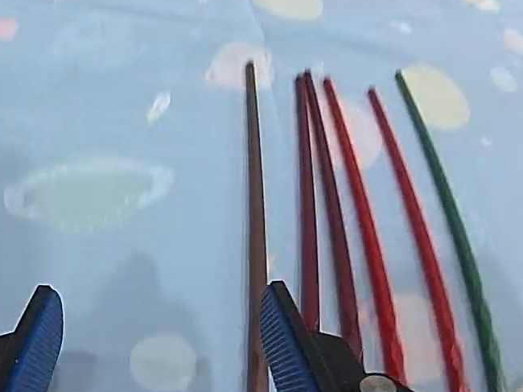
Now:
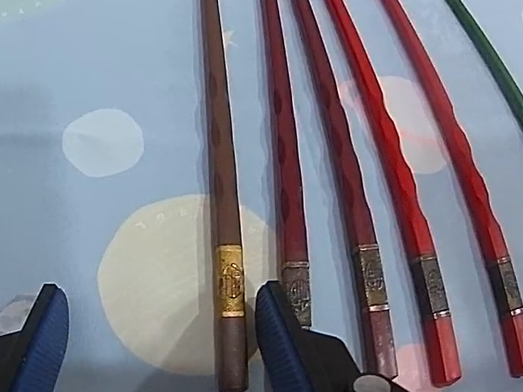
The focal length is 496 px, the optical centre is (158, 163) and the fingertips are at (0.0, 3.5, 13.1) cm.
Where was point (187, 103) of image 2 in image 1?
[233, 330]
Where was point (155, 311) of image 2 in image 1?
out of view
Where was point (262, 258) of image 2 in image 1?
out of view
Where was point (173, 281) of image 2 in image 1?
out of view
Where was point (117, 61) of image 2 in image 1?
[175, 286]
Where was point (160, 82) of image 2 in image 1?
[211, 309]
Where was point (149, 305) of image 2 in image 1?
out of view
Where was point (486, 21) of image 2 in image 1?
[498, 221]
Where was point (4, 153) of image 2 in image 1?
[78, 367]
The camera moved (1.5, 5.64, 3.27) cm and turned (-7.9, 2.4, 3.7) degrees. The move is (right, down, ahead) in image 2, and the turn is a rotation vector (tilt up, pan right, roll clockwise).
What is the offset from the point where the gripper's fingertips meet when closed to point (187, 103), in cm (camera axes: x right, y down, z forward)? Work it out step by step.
Same point in image 1: (233, 330)
Lens distortion: small
With the camera's turn undone = (233, 330) rotated by (7.9, -2.4, -3.7) degrees = (218, 252)
Parallax in y = 252 - 103 = 149 px
Pixels from centre = 252 - 163 = 89 px
Depth = (focal length * move down - pixels from centre * move ahead) / parallax = (496 * 5.64 - 89 * 3.27) / 149 = (2797.44 - 291.03) / 149 = 2506.41 / 149 = 16.8 cm
Right of the camera = (x - centre x) * depth / focal length = (187 - 158) * 16.8 / 496 = 1.0 cm
Down from the camera = (y - centre y) * depth / focal length = (103 - 163) * 16.8 / 496 = -2.0 cm
Offset = (right, down, depth) - fingertips = (1.0, -2.0, 16.8) - (0.0, 3.5, 13.1) = (1.0, -5.5, 3.7) cm
Between the fingers? no
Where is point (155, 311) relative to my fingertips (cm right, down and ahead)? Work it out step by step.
Same point in image 1: out of view, so can't triangulate
Estimated depth ≈ 12.6 cm
Right of the camera = (x - centre x) * depth / focal length = (155 - 158) * 12.6 / 496 = -0.1 cm
Down from the camera = (y - centre y) * depth / focal length = (311 - 163) * 12.6 / 496 = 3.8 cm
Offset = (right, down, depth) - fingertips = (-0.1, 3.8, 12.6) - (0.0, 3.5, 13.1) = (-0.1, 0.3, -0.5) cm
Between the fingers? yes
